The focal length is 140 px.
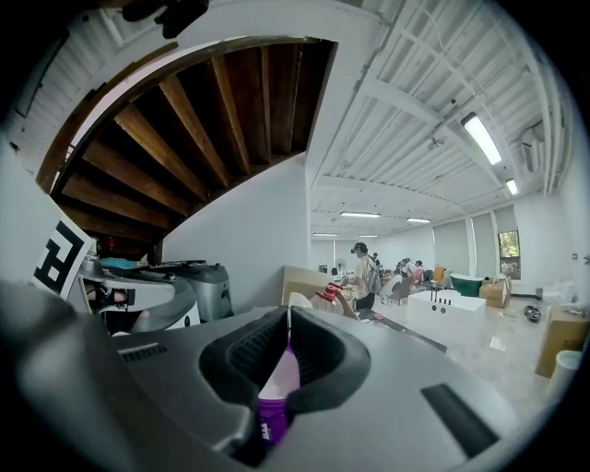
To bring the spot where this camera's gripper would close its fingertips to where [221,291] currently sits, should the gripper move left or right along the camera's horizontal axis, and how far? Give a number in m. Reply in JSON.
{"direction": "left", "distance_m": 0.533}

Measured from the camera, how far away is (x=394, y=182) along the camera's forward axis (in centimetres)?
226.1

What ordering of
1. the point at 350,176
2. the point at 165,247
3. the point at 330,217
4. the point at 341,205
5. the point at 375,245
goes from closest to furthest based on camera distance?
the point at 165,247, the point at 350,176, the point at 341,205, the point at 330,217, the point at 375,245

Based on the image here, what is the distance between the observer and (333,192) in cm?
279.6

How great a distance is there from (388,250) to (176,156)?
6.436 m

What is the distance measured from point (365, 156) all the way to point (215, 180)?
196.7 cm

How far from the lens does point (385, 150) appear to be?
1503 mm

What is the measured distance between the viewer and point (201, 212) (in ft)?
4.486

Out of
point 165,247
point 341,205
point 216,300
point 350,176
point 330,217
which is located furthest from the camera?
point 330,217

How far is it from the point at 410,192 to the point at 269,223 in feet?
10.238

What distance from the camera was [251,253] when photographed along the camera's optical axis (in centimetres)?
143.0

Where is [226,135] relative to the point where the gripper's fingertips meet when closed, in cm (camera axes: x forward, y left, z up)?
(75.6, 48.9, 84.3)

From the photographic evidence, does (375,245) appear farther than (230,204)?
Yes

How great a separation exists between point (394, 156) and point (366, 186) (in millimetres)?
813

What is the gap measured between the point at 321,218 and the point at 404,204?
2418 millimetres

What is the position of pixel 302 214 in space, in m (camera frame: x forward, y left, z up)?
(1.581, -0.131, 0.288)

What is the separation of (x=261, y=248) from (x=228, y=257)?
0.366m

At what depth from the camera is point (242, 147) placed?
3.515ft

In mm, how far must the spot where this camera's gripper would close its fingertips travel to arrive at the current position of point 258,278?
1395

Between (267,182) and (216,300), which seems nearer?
(216,300)

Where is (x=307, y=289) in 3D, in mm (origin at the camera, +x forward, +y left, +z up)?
(1251, -150, -472)

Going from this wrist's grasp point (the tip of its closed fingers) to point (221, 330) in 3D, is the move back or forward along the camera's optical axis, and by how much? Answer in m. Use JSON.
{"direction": "back", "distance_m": 0.043}

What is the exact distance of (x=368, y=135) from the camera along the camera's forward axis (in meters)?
1.310

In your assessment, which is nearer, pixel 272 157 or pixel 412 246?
pixel 272 157

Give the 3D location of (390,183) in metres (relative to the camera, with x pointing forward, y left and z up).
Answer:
(2.323, -1.970, 1.104)

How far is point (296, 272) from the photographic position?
1.401 m

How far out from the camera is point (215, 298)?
88.1 cm
